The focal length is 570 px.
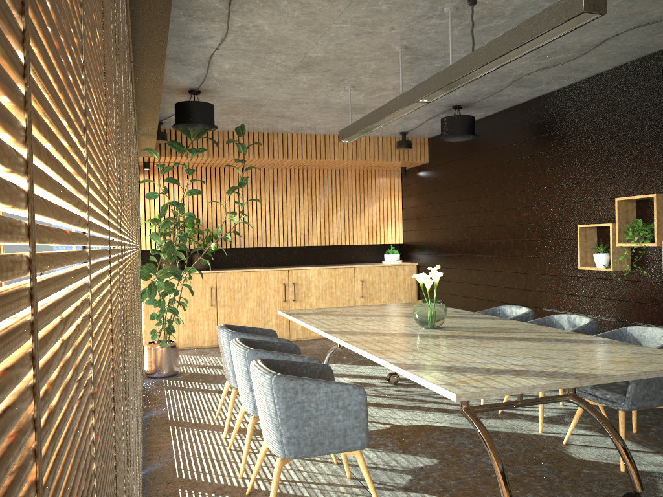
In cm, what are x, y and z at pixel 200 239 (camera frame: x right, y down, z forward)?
(-222, -16, 971)

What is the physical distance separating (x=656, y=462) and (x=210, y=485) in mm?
3276

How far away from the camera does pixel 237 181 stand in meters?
10.4

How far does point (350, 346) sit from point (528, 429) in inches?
78.1

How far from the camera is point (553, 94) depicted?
7060 millimetres

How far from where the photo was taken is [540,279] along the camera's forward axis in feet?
24.2

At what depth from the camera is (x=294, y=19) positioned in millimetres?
4625

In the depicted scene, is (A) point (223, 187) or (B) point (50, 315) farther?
(A) point (223, 187)

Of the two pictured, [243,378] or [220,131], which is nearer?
[243,378]

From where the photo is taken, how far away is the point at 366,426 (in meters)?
3.49

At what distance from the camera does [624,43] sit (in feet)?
17.7

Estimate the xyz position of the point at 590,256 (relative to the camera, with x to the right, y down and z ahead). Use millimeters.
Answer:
(2888, 90, 6410)

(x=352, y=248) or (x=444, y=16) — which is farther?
(x=352, y=248)

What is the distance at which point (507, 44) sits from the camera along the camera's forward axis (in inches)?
145

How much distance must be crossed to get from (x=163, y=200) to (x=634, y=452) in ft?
25.9

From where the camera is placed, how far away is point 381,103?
295 inches

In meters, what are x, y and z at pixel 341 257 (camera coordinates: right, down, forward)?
(0.19, 0.18, 11.07)

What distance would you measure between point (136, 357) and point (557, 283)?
5446 mm

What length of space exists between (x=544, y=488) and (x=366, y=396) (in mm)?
1487

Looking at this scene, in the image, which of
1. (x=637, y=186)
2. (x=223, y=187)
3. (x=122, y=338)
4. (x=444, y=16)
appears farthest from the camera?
(x=223, y=187)

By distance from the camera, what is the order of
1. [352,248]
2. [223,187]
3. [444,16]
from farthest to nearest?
1. [352,248]
2. [223,187]
3. [444,16]

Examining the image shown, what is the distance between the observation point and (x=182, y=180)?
9.95 meters

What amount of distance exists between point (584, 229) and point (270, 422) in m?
4.53
